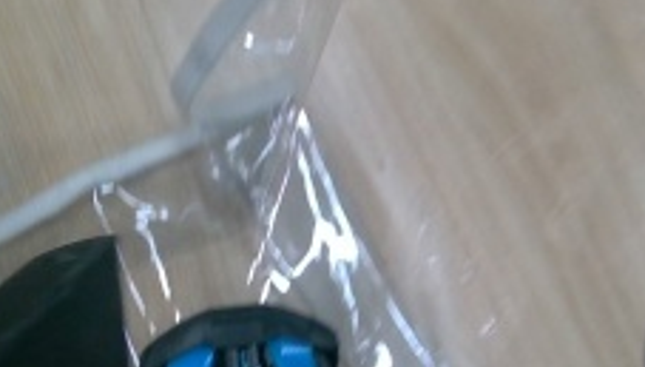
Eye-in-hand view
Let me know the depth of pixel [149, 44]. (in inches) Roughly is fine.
10 inches
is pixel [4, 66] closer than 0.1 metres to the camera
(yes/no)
no
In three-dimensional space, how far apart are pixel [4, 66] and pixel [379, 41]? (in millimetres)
153 millimetres
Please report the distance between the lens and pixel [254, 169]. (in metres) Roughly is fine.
0.25 metres
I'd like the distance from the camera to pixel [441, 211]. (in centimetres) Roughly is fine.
26 centimetres
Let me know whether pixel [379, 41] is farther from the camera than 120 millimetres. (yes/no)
yes
